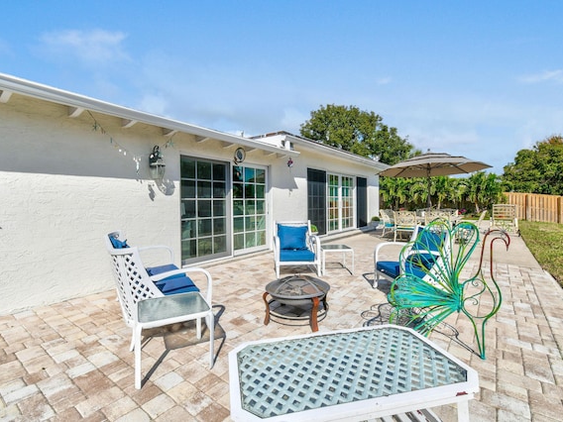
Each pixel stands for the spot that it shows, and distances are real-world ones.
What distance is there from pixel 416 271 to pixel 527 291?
2125mm

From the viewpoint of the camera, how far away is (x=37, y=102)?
3.66 metres

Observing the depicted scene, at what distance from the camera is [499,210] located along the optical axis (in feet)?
35.9

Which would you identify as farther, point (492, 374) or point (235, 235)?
point (235, 235)

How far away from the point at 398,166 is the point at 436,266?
21.4ft

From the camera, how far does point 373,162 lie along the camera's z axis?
11.4 m

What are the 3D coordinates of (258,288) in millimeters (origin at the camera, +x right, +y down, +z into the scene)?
(-371, 1240, 4388)

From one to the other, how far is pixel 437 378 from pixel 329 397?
0.53 metres

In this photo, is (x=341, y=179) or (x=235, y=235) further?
(x=341, y=179)

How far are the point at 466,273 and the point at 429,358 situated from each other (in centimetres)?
487

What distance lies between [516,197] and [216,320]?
20.3 m

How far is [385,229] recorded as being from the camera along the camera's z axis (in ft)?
35.5

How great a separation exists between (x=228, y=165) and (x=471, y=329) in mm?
5236

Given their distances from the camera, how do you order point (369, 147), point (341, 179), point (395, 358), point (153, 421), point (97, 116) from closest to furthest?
point (395, 358) < point (153, 421) < point (97, 116) < point (341, 179) < point (369, 147)

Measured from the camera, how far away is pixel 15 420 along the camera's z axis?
1.76 metres

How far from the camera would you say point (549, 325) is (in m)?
3.04

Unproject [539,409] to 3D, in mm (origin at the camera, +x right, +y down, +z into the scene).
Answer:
(1708, 1314, 1798)

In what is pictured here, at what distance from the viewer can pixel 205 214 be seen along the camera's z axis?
5952 mm

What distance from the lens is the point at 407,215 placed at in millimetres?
8939

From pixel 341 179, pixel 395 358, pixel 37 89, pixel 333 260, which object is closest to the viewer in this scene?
pixel 395 358

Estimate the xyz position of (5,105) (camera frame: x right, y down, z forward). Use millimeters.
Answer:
(-3432, -1314, 3454)

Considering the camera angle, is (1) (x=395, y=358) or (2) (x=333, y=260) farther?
(2) (x=333, y=260)

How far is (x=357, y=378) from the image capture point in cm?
125
